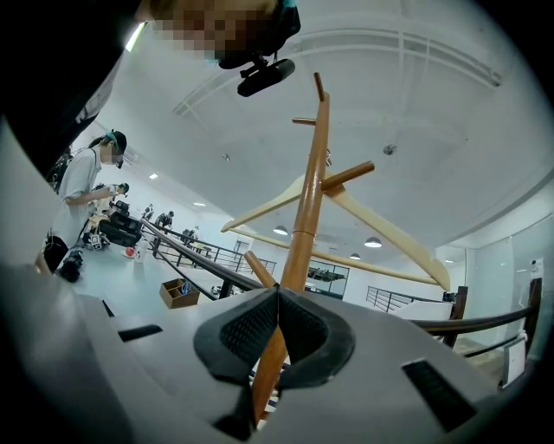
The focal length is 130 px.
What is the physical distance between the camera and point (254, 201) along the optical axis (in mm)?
5132

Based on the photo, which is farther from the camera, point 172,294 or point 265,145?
point 265,145

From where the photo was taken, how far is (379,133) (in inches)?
67.74

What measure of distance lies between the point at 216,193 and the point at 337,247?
249.03 inches

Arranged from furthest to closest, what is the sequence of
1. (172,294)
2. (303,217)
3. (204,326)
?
(172,294) → (303,217) → (204,326)

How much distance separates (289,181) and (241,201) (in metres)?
2.291

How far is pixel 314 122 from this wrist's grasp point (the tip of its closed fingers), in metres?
0.370

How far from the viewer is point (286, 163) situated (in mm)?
3209

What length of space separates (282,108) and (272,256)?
6.035 meters

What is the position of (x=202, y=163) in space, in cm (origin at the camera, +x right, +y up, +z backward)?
(-243.4, 183.4, -366.0)

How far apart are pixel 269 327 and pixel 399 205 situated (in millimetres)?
4604

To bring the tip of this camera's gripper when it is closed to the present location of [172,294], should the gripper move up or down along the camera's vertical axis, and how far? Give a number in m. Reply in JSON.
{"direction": "down", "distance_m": 0.406}

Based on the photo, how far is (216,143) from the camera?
304.0 centimetres

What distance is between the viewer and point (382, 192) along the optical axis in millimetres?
2919

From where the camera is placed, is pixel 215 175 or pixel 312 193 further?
pixel 215 175

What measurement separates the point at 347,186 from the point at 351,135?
145.6 centimetres

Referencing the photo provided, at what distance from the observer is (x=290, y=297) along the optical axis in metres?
0.090

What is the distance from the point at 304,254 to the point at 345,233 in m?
5.843

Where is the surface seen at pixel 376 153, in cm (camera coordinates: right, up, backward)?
(199.2, 135.7, -208.4)

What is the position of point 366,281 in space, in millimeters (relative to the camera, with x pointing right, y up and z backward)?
(4749, -3259, -5845)

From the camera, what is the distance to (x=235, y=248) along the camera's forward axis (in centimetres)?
597.4

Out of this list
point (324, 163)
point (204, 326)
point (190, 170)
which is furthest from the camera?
point (190, 170)

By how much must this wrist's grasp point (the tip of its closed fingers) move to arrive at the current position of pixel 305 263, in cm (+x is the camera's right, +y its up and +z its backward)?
(4.1, 0.0, -5.1)

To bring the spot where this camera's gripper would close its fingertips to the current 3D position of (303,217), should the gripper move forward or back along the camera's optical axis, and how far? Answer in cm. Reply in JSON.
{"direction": "forward", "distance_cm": 6.9}

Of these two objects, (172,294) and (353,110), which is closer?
(172,294)

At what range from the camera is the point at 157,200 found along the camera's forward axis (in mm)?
3733

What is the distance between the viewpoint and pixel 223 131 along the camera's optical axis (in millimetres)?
2645
